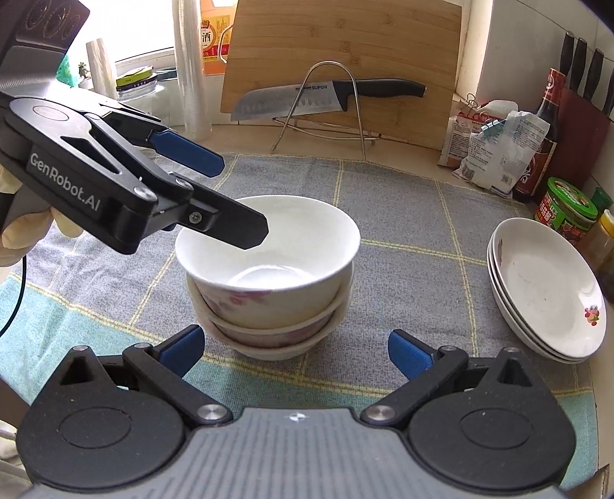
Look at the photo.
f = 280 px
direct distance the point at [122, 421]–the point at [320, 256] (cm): 15.2
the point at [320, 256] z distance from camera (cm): 18.3
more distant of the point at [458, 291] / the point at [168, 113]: point at [168, 113]
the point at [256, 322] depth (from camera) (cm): 14.7
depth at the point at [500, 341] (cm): 21.3
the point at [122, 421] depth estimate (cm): 4.4
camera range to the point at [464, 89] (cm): 41.2
